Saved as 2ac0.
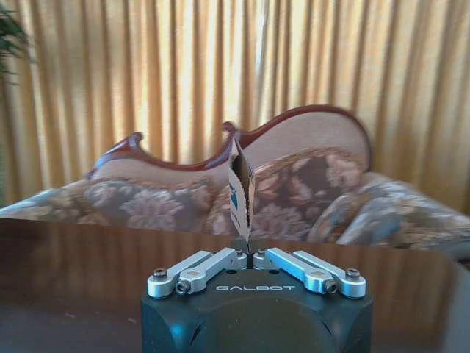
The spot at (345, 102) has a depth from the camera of 2.06 metres.
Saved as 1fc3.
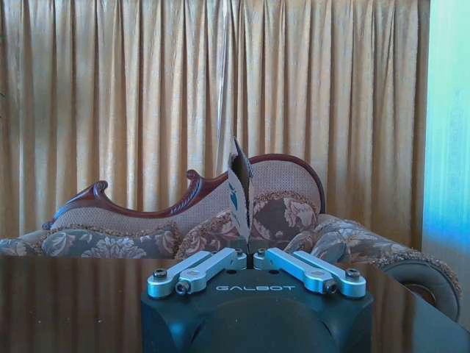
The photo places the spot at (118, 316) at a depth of 0.35 metres.
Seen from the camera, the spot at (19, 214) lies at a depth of 2.23 metres.
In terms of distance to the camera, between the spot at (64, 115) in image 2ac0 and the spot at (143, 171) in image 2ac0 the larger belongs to the spot at (64, 115) in image 2ac0.
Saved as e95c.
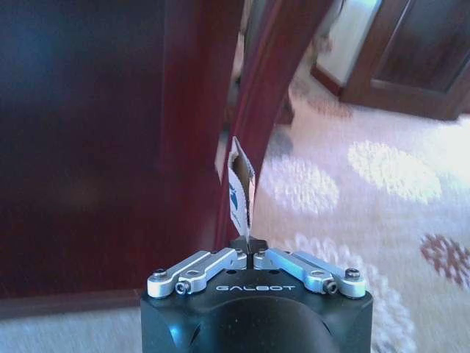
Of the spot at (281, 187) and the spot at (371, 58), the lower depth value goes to the spot at (281, 187).
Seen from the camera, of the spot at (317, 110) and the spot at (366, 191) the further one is the spot at (317, 110).
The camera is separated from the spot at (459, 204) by 1.18 metres.
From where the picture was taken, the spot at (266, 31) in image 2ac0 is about 1.98 metres away.
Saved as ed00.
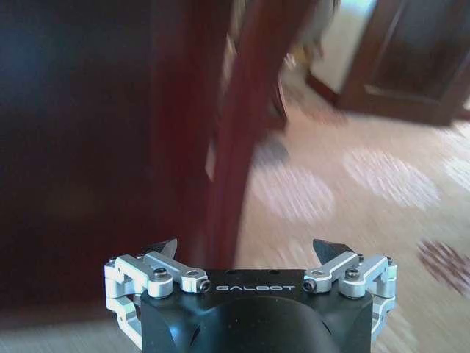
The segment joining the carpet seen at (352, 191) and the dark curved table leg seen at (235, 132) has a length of 0.86 metres.
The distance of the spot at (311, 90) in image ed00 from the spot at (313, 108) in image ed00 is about 0.35 metres.
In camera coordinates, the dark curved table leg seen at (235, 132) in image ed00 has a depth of 0.45 metres.
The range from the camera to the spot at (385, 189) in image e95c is 1.18 metres.
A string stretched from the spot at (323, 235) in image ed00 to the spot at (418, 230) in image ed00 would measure 0.39 metres.
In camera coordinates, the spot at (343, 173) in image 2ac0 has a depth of 1.34 metres.
